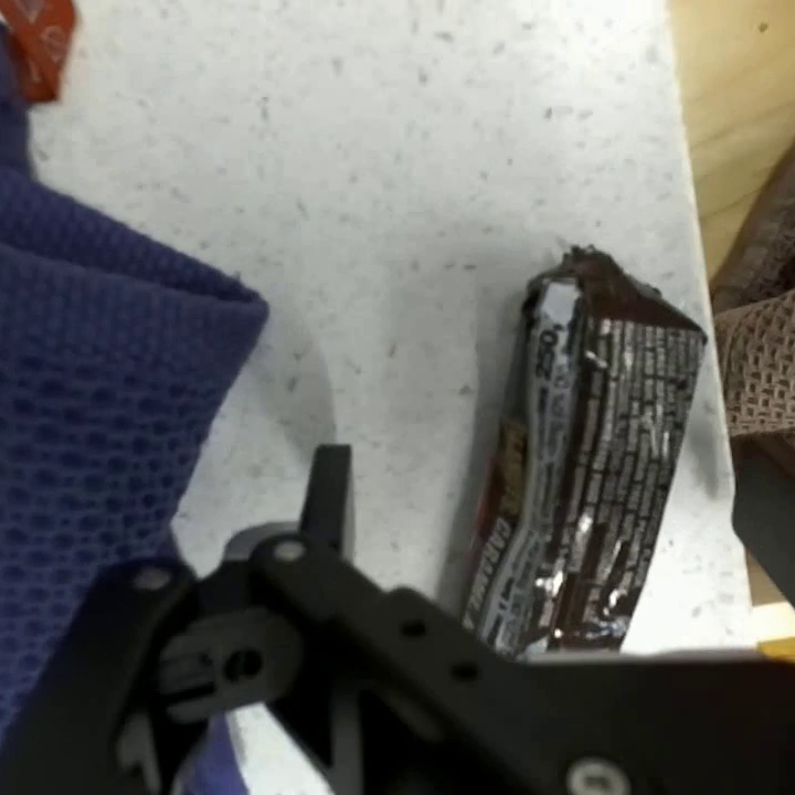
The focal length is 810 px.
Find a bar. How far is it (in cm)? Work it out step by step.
Position in the image: (594, 476)
Opposite edges: (502, 441), (674, 476)
Apparent span = √((674 − 502)² + (476 − 441)²) = 176 px
True span ≈ 3.2 cm
Distance = focal length × true span / apparent span = 810 × 3.2 / 176 = 14.7 cm
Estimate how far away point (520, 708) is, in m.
0.078
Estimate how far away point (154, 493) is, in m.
0.153
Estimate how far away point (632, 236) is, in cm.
15.9
